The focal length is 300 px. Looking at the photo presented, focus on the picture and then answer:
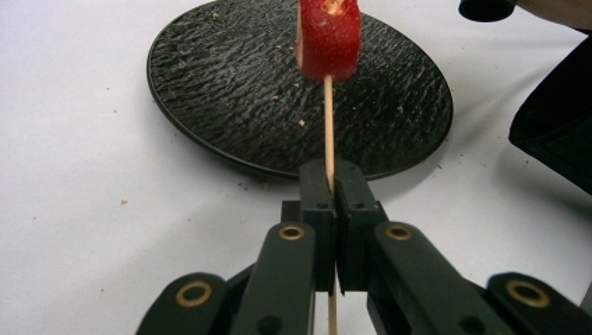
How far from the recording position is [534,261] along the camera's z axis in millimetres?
163

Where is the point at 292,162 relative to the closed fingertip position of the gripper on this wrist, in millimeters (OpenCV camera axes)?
(-12, -10, 43)

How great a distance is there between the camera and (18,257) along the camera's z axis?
0.128 metres

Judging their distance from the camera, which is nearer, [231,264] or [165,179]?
[231,264]

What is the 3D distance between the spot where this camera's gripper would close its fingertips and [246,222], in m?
0.057

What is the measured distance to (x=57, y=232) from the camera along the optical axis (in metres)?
0.137

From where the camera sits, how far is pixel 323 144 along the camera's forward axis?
17.8 centimetres

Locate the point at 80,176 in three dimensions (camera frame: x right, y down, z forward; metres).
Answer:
(-0.112, 0.005, 0.156)

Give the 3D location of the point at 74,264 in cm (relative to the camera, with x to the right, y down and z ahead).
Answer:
(-9.6, 4.2, 13.0)

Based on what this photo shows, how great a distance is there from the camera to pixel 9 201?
0.468 feet

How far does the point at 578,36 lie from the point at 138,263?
0.520 m

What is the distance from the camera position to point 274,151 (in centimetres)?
16.3

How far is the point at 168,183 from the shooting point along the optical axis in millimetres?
161

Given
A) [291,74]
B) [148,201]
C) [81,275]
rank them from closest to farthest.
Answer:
[81,275] → [148,201] → [291,74]

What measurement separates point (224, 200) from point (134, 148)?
6.2 centimetres

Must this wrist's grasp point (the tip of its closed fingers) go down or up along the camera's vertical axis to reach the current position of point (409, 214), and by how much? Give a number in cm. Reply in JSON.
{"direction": "down", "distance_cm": 1.9}

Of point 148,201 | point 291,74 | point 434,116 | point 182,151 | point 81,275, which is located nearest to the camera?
point 81,275

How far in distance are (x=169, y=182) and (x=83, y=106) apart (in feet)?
0.271

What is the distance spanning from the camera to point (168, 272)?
0.133 metres

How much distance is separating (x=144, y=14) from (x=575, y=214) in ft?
1.169

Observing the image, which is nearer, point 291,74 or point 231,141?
point 231,141

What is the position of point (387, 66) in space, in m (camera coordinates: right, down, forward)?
(0.073, -0.081, 0.241)

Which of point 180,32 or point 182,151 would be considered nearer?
point 182,151

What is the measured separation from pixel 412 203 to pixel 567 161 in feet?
0.271

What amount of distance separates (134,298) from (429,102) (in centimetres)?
20.7

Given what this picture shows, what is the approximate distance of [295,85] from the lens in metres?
0.215

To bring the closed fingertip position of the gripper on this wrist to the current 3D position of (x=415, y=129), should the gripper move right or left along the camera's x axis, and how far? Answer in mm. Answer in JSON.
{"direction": "right", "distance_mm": 66}
